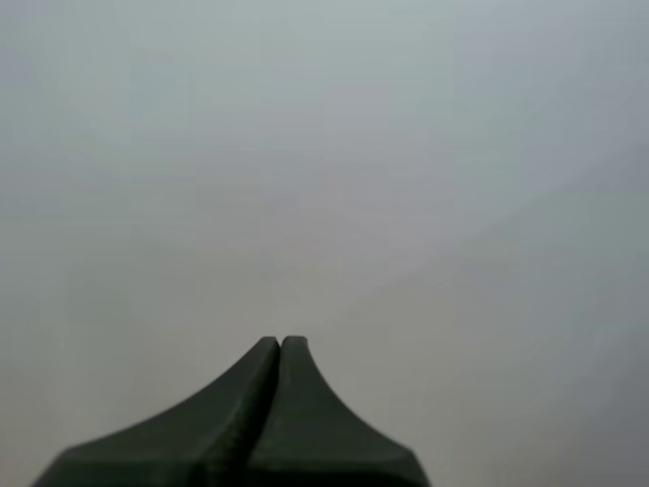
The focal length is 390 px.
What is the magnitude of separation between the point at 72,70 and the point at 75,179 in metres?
0.086

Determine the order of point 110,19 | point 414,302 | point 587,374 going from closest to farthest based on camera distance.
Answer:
point 110,19
point 414,302
point 587,374

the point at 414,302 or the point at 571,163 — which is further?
the point at 414,302

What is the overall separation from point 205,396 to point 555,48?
0.329 m

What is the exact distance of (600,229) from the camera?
332mm

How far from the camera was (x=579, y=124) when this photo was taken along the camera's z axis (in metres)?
0.302

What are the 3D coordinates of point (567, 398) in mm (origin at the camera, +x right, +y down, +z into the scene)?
(247, 155, 399)

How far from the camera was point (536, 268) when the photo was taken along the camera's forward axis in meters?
0.346

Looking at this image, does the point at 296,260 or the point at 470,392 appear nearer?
the point at 296,260

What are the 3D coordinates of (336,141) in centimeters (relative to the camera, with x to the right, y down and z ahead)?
(0.7, -8.4, 31.2)

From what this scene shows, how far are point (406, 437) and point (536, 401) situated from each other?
142mm

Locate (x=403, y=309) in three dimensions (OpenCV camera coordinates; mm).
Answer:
(71, 58, 367)

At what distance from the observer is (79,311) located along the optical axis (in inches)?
15.07

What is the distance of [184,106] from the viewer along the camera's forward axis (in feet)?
1.000

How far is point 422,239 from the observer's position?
340 millimetres

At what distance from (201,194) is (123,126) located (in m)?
0.080

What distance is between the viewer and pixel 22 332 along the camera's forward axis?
0.395 metres

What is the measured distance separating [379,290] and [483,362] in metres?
0.132

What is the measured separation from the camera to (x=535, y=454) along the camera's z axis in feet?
1.412

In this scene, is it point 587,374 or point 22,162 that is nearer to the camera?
point 22,162

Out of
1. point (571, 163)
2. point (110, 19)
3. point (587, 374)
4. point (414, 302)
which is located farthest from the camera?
point (587, 374)

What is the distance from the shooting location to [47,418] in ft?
1.447

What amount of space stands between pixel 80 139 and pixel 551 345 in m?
0.459
